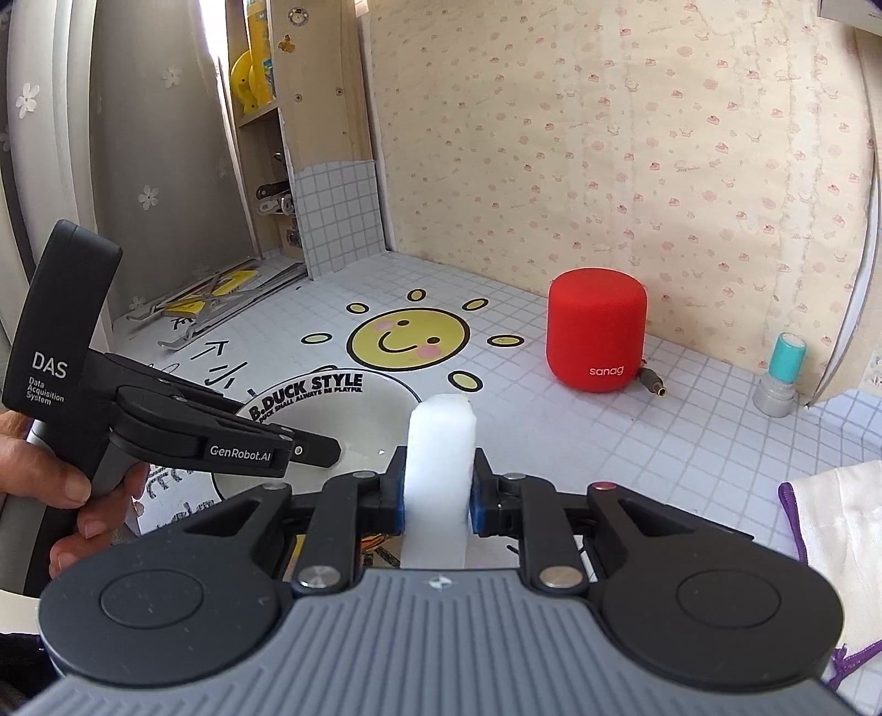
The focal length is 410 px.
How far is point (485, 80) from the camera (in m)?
0.361
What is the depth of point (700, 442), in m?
0.248
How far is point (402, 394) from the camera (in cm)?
22.4
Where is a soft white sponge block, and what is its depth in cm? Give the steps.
Position in the image: (439, 466)
Edge pixels: (404, 479), (471, 484)
Size in pixels = sqrt((471 - 404)^2 + (484 - 479)^2) = 67 px
Actual size ≈ 1.7 cm
Distance = focal length * actual size / size in pixels = 410 * 1.7 / 67 = 10.4 cm
